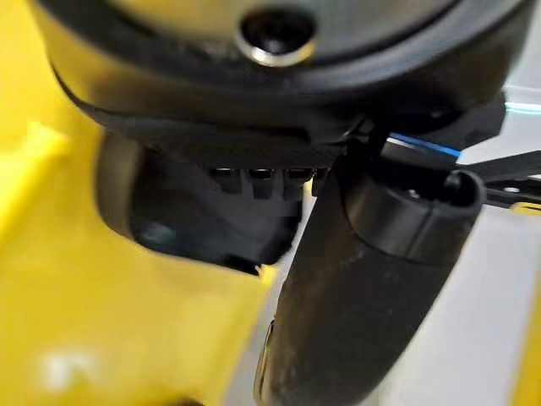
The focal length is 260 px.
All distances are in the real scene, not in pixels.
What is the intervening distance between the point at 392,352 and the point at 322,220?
0.128 ft

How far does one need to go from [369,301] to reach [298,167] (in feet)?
0.156

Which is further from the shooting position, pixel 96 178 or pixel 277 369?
pixel 96 178

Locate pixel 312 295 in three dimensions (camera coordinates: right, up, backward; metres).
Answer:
(0.009, -0.023, -0.071)

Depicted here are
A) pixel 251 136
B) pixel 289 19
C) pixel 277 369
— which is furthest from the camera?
pixel 277 369

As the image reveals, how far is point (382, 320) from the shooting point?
0.209ft

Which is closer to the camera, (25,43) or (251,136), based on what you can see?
(251,136)

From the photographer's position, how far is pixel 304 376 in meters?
0.078

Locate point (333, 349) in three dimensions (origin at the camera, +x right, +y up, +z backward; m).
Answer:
(0.015, -0.037, -0.070)

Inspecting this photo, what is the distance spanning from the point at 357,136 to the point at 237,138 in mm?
29

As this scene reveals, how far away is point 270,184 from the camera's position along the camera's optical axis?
12.9 cm

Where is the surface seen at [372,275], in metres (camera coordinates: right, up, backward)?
(0.022, -0.015, -0.060)

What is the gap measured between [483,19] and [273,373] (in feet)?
0.336

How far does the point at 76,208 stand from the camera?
5.46 inches

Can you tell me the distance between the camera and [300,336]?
0.075 meters

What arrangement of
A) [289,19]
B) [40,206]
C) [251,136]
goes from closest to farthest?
1. [289,19]
2. [251,136]
3. [40,206]

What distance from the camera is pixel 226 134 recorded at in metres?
0.061

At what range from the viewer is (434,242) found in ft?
0.177

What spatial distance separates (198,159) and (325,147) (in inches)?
1.49

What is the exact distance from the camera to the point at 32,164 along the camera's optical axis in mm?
119

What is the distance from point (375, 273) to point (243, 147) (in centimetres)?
4.6

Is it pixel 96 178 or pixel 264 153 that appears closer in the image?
pixel 264 153

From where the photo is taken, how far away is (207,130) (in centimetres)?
6.0
